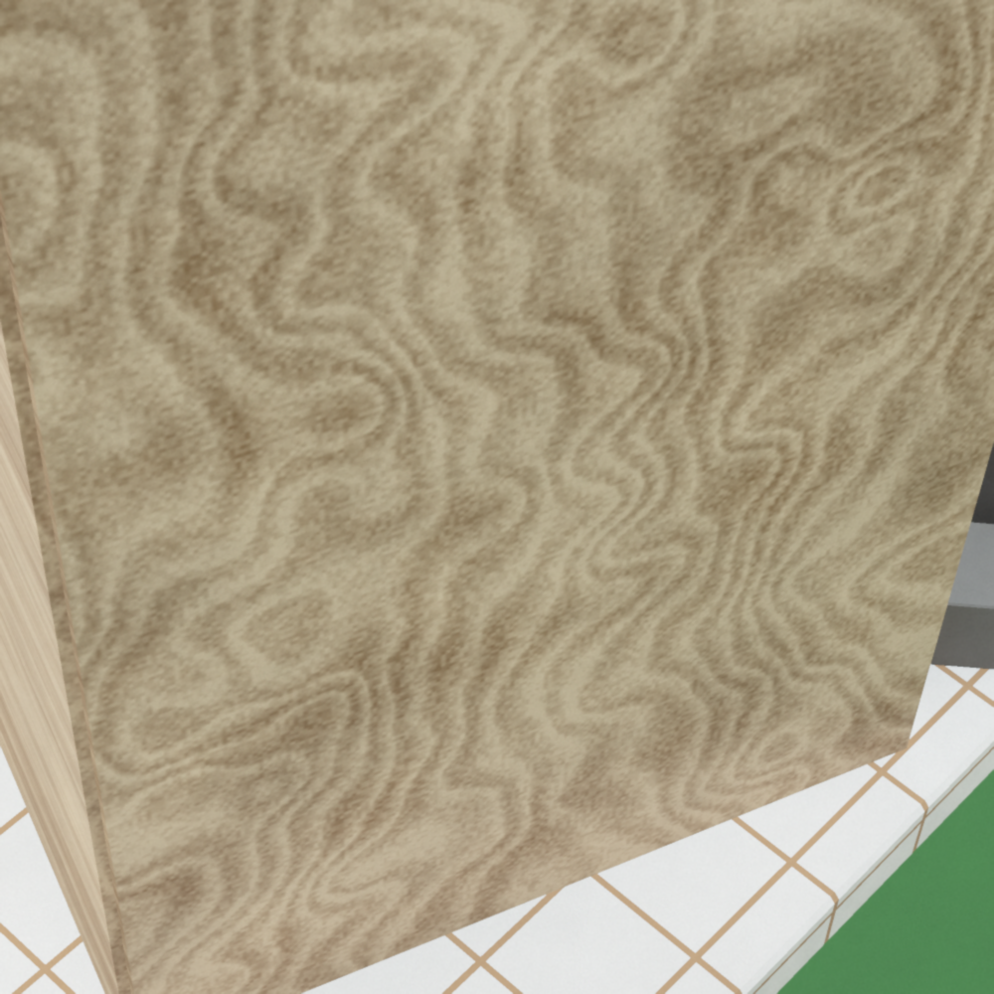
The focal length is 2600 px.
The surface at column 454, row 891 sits seventy-seven centimetres from the camera.
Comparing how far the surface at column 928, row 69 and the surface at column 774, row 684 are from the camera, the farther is the surface at column 774, row 684.
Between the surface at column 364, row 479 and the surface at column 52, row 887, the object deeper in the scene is the surface at column 52, row 887.
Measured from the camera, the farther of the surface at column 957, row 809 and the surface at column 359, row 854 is the surface at column 957, row 809.
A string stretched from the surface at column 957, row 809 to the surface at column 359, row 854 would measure one hundred nineteen centimetres.
